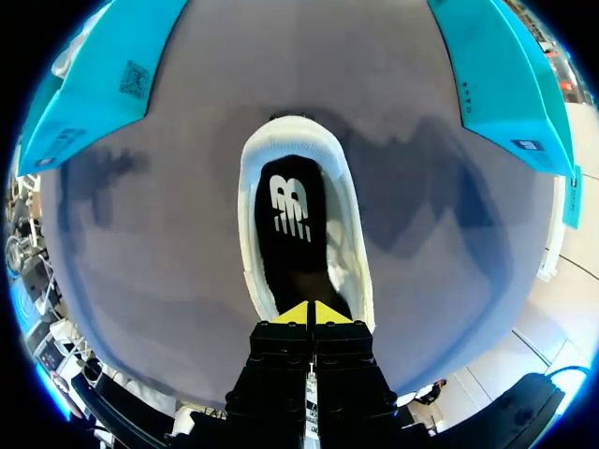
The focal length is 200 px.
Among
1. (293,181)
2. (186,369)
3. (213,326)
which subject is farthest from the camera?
(186,369)

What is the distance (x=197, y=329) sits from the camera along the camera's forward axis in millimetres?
226

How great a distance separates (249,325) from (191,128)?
0.807 ft

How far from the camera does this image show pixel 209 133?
0.534 ft

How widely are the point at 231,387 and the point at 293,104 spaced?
47.3cm

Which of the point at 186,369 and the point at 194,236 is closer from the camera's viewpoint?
the point at 194,236

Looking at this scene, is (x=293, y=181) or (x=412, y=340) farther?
(x=412, y=340)

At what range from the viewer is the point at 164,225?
0.18 m

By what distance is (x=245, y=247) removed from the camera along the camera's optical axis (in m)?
0.11

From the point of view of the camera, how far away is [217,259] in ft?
0.66

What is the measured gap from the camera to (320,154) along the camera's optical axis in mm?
73

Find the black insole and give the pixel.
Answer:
(292, 225)

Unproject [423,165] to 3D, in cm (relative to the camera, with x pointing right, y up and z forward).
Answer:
(12.9, 7.6, 19.5)

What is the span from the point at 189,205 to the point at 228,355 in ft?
0.77

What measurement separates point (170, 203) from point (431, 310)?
1.308 ft

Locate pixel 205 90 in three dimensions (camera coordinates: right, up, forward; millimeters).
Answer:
(-114, 149, 147)

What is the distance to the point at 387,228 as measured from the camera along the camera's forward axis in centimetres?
21.2

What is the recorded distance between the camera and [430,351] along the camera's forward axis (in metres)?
0.30
